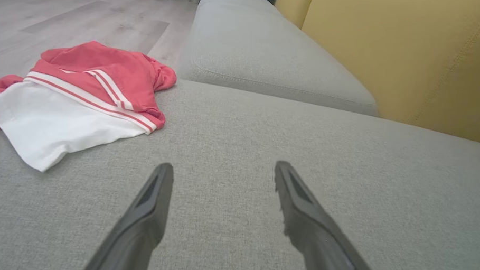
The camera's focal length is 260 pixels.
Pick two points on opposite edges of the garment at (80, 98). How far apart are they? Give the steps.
Real size ≈ 25.3 cm
Opposite edges: (0, 127), (169, 67)
Apparent size = √((169 − 0)² + (127 − 67)²) = 179 px
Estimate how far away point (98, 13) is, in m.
2.038
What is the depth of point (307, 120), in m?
0.409
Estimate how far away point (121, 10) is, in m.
2.251
